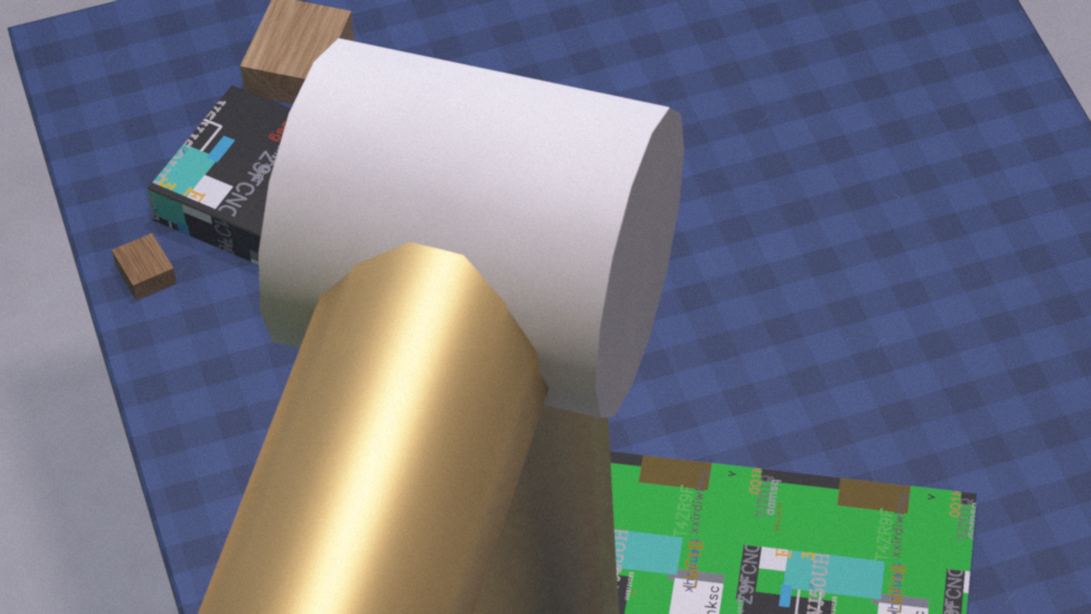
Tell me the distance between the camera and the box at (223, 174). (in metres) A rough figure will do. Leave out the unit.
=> 1.6
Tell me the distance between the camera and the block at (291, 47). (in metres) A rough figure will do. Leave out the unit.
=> 1.7
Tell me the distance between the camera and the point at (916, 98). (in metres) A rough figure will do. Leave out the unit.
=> 1.7
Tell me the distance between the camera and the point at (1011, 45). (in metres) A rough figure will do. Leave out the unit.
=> 1.7
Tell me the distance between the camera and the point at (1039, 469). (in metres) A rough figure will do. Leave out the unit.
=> 1.5
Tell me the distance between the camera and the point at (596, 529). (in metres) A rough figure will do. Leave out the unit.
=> 1.0
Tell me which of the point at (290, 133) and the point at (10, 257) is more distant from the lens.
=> point at (10, 257)
